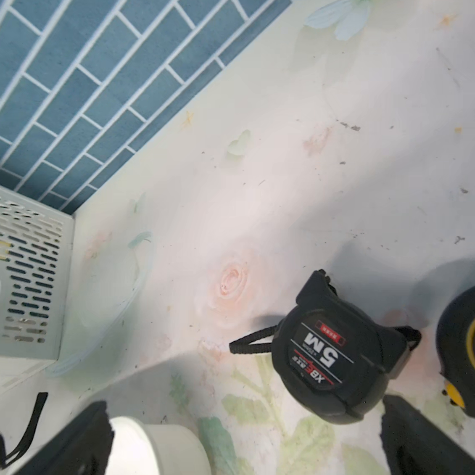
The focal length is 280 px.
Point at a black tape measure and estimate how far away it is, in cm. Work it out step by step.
Pixel: (336, 355)
Edge pixels: (290, 393), (351, 304)
Size in the image = sqrt((351 - 290)**2 + (393 - 304)**2) = 108 px
Physical size ~ 6.0 cm
Depth = focal length * physical size / size in the image = 280 * 6.0 / 108 = 15.6 cm
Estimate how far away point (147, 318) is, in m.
0.34
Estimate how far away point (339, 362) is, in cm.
15.9
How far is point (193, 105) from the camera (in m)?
0.43
